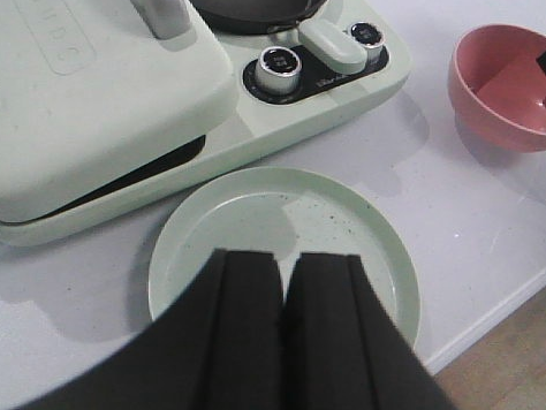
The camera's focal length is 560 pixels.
Q1. Give me the depth of the spot at pixel (356, 142).
A1. 49.1 centimeters

Q2. Give me the depth of the spot at pixel (58, 215).
A2. 34.2 centimeters

Q3. Give me the depth of the spot at pixel (524, 5).
A3. 64.5 centimeters

Q4. Give me the depth of the spot at pixel (215, 408).
A4. 7.4 centimeters

Q5. Give me the depth of the spot at pixel (387, 43).
A5. 47.7 centimeters

Q6. Give me the depth of the spot at pixel (50, 91).
A6. 32.6 centimeters

